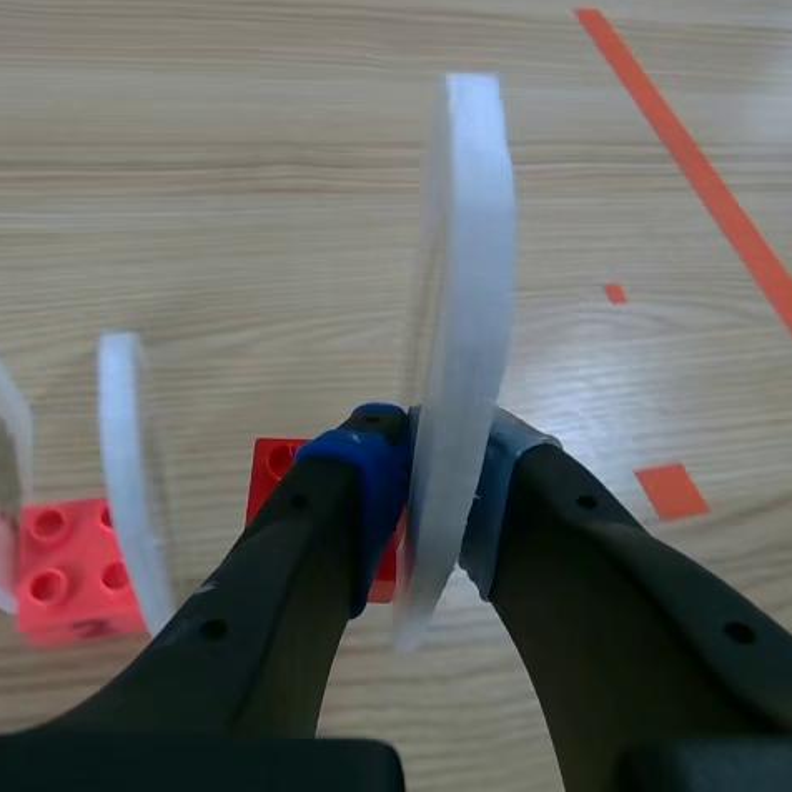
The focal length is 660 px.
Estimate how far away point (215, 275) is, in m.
0.250
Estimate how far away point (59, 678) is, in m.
0.169
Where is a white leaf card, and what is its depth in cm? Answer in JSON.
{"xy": [465, 293], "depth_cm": 8.6}
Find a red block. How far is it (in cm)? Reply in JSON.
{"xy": [59, 573], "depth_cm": 15.6}
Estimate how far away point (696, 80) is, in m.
0.385
